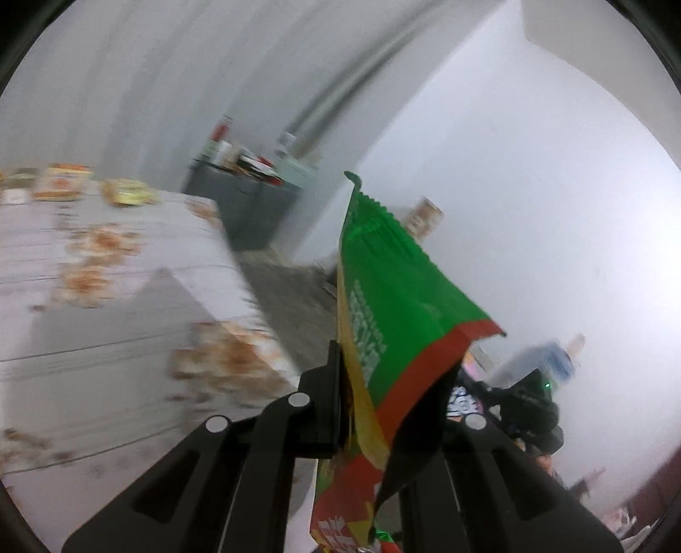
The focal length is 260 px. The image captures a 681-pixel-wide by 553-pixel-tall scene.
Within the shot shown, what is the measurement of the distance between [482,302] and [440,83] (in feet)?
4.433

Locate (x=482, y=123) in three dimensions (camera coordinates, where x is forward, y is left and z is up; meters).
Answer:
(1.328, -0.960, 1.098)

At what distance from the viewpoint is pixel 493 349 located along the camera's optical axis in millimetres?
1474

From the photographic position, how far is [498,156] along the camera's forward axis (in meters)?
1.329

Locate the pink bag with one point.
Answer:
(462, 400)

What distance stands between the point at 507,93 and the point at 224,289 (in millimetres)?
2095

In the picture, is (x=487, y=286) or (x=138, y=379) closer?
(x=138, y=379)

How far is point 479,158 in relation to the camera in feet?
4.586

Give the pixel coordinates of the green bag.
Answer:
[396, 297]

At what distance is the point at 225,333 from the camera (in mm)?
290

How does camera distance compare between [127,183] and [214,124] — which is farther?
[214,124]

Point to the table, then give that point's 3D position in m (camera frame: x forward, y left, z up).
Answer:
[127, 306], at (0.220, 0.236, -0.022)

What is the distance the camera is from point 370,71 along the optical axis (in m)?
1.119

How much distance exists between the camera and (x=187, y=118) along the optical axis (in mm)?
702

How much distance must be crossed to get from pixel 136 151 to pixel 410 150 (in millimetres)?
1433

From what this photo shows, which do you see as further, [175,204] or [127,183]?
[175,204]

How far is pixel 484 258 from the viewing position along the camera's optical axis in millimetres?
1468

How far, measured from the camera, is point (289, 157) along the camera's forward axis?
3.852 ft

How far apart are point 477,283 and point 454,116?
1132mm

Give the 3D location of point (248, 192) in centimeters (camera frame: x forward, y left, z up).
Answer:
(104.1, 40.2, 41.1)
